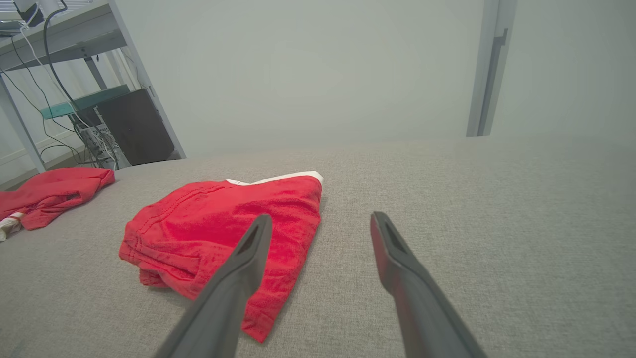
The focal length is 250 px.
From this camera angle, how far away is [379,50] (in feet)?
1.97

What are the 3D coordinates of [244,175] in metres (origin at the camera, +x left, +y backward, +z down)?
(0.116, -0.385, -0.039)

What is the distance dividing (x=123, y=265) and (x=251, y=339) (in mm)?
183

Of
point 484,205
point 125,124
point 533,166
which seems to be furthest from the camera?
point 125,124

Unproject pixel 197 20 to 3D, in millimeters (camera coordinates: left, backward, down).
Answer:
(323, -640, -483)

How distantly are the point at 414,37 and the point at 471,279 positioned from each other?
60.4cm

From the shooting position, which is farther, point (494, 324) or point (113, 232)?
point (113, 232)

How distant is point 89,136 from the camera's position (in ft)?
3.98

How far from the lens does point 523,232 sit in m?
0.20

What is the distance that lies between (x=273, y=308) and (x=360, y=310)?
6.3 cm

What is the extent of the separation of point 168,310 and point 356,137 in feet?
2.15

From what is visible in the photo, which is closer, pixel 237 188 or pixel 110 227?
pixel 237 188

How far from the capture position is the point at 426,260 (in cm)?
19.8

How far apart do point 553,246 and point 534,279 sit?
42mm

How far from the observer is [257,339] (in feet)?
0.55

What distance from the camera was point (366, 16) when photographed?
567 mm

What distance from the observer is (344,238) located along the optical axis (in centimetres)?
23.1

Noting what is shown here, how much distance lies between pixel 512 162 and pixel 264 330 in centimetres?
34.1

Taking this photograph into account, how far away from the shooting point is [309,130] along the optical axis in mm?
759

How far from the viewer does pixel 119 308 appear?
216 mm

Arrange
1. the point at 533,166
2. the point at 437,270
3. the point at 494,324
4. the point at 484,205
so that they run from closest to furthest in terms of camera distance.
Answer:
1. the point at 494,324
2. the point at 437,270
3. the point at 484,205
4. the point at 533,166

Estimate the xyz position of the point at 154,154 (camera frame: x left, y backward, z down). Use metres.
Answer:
(1.083, -1.604, -0.305)

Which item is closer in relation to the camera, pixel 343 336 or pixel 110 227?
pixel 343 336
